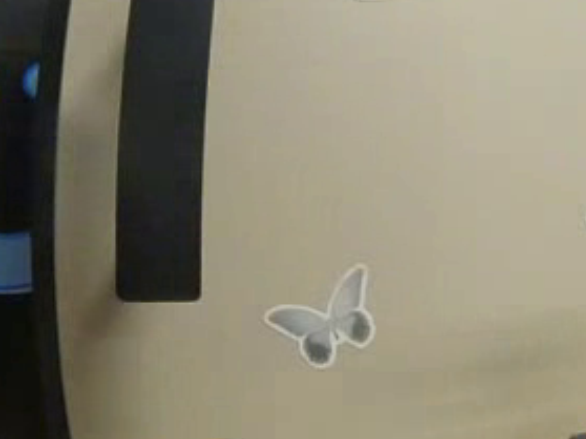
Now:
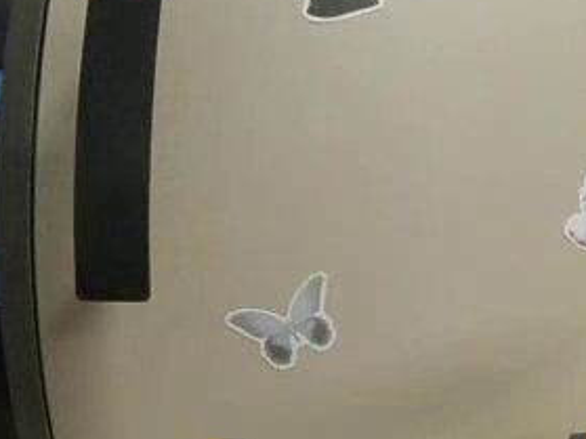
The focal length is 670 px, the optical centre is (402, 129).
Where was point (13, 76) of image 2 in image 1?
[49, 67]
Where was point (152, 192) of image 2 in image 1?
[190, 172]
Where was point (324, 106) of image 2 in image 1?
[354, 92]
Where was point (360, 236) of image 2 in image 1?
[387, 217]
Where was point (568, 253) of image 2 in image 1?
out of view
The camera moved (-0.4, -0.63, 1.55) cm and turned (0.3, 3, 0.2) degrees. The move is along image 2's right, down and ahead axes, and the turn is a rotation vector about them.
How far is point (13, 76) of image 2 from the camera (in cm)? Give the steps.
In image 1: (49, 67)
Lens distortion: too large to triangulate
Depth ≈ 25.7 cm
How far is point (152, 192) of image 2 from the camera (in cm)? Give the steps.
In image 1: (190, 172)
Lens distortion: too large to triangulate
Depth ≈ 27.6 cm
